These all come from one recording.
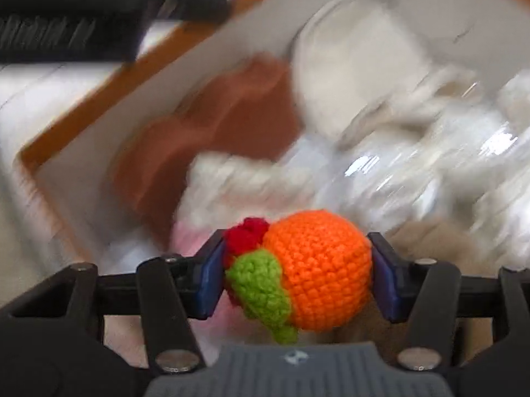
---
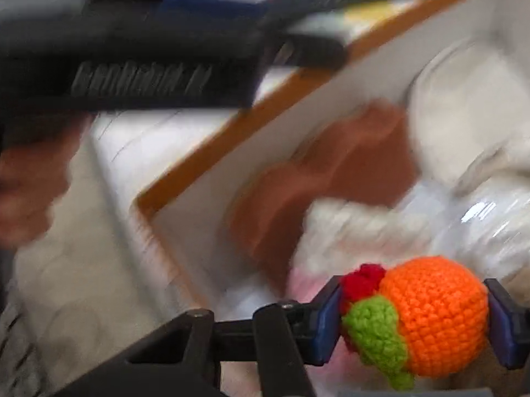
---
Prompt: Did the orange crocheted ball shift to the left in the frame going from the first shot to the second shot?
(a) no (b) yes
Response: (a) no

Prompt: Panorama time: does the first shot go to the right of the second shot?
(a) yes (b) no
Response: (a) yes

